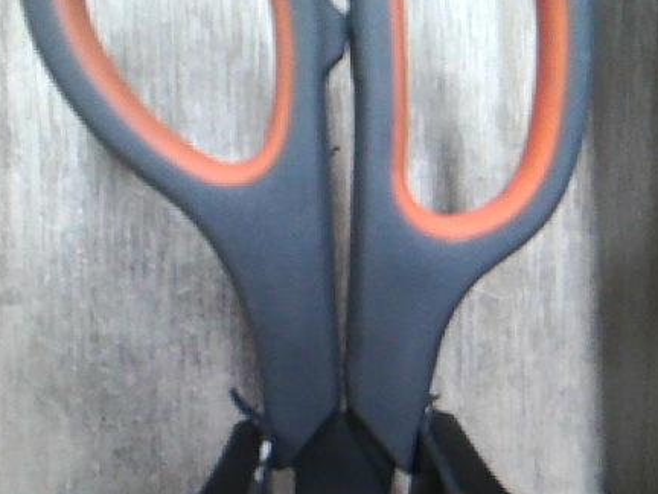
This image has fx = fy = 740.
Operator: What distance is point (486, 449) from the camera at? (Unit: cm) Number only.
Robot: 17.1
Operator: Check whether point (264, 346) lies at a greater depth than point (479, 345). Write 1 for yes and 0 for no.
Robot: 0
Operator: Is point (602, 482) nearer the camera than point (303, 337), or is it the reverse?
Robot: point (303, 337)
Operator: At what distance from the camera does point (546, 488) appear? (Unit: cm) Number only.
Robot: 17.5
